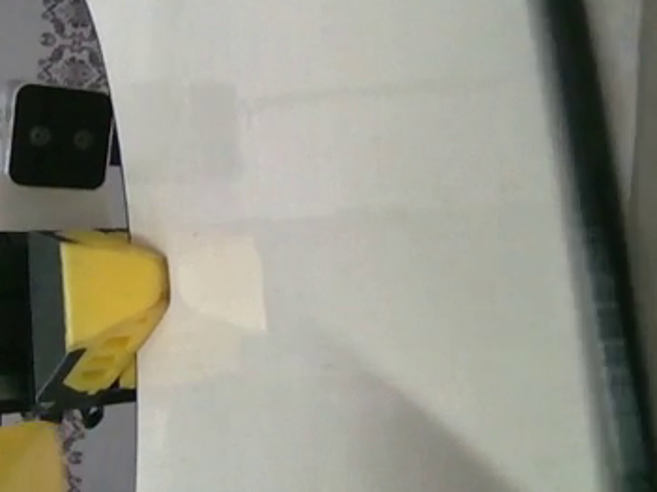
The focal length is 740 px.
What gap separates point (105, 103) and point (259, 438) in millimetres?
171

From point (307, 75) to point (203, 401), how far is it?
103 millimetres

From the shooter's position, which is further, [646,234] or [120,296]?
[120,296]

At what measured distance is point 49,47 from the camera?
686 millimetres

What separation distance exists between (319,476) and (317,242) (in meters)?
0.05

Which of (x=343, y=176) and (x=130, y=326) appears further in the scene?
(x=130, y=326)

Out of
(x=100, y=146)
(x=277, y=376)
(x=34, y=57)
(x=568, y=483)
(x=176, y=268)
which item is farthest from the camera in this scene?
(x=34, y=57)

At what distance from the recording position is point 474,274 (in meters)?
0.10

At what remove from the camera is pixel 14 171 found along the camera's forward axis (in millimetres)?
278

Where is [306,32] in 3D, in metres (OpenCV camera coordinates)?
(-0.004, -0.040, 0.136)

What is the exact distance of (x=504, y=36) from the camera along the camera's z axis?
0.09 m

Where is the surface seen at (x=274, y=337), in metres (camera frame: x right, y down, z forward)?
(-0.012, 0.020, 0.163)

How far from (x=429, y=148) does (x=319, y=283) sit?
43mm

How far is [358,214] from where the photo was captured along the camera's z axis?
129 millimetres

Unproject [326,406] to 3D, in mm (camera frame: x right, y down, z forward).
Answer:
(-1, 31, 144)

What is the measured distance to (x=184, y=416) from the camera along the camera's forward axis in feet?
0.70

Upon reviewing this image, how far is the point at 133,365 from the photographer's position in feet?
0.82

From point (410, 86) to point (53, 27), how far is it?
2.187 feet

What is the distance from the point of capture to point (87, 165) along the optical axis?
0.951 ft

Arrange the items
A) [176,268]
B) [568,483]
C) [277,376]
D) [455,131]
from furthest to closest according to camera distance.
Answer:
[176,268] → [277,376] → [455,131] → [568,483]

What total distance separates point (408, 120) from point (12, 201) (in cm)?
21.7

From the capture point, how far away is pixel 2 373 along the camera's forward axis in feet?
0.86
